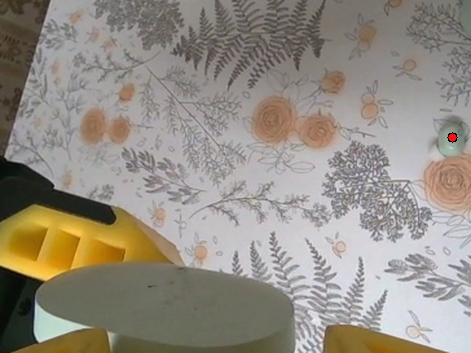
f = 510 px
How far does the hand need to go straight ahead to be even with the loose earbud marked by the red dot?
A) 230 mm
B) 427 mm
A
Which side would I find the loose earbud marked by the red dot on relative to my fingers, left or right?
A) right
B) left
A
